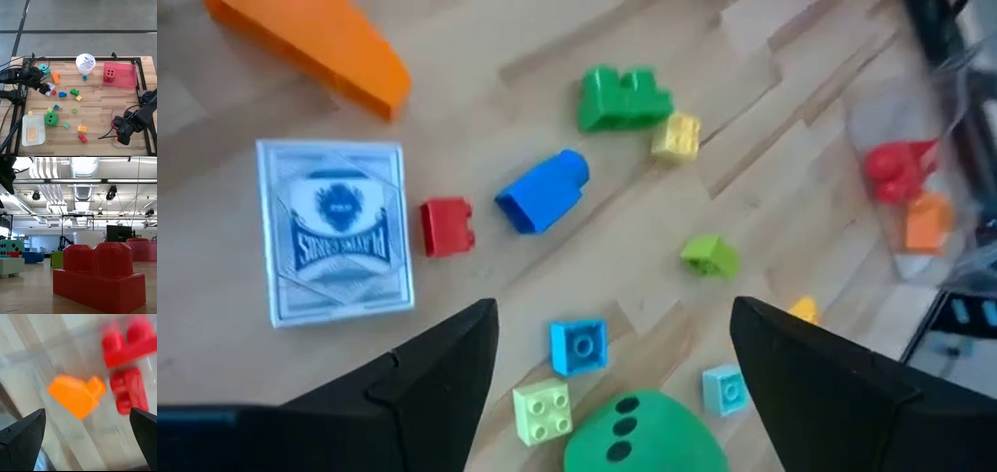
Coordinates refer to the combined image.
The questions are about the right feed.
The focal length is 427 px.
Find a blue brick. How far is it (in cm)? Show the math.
Location: (545, 191)
Opposite edges: (509, 221), (587, 164)
Apparent size = sqrt((587 - 509)^2 + (221 - 164)^2) = 97 px
True size: about 6.3 cm
Distance from the camera = focal length * true size / apparent size = 427 * 6.3 / 97 = 27.7 cm
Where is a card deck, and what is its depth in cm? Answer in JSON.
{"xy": [334, 228], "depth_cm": 21.8}
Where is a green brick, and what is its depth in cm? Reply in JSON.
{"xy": [620, 98], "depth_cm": 28.8}
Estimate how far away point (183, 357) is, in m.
0.20
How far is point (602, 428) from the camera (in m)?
0.28
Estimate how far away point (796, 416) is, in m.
0.08
